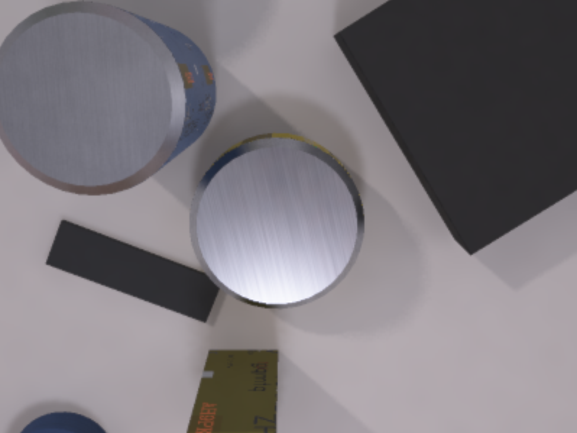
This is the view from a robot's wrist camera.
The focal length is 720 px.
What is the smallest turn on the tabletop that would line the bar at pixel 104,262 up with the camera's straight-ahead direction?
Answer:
around 67°
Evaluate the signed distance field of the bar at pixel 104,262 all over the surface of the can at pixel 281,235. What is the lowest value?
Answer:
around 0.004 metres
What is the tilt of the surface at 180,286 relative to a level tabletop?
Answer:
around 0°
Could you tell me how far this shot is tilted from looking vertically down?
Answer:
around 11°
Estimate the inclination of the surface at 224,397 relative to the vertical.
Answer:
around 0°
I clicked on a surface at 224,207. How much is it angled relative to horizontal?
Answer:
around 0°
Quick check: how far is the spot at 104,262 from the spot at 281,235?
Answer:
around 0.099 metres
